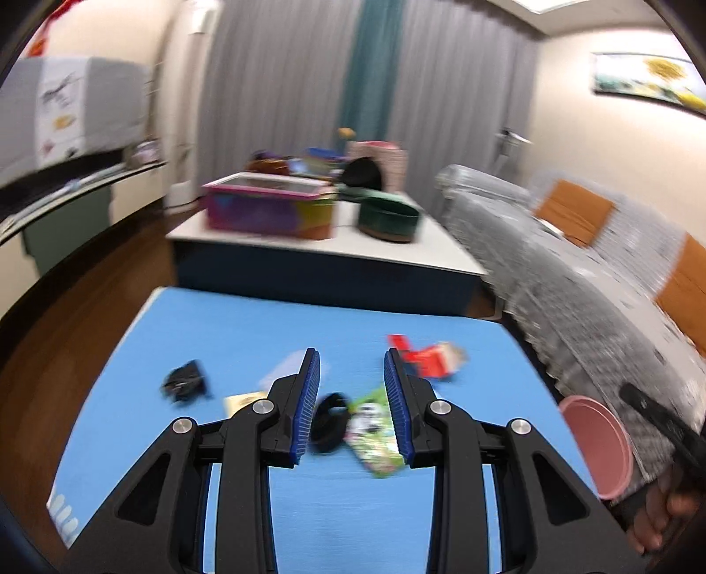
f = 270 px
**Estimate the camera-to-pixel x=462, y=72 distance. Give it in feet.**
5.3

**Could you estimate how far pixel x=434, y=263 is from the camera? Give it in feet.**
1.5

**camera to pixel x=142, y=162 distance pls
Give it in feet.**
3.7

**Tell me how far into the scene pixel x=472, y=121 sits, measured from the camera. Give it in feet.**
6.2

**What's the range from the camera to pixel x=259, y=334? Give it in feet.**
1.2

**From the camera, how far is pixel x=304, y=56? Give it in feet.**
5.0

